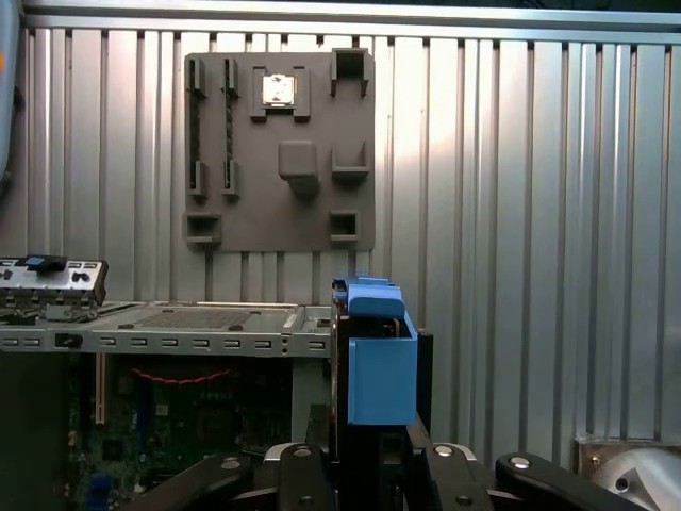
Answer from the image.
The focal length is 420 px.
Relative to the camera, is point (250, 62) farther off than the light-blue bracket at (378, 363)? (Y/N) Y
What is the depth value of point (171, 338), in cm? 30
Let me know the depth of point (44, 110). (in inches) 18
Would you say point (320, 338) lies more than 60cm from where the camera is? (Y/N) N
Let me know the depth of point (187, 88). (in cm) 44
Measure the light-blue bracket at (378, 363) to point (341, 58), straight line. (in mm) 406
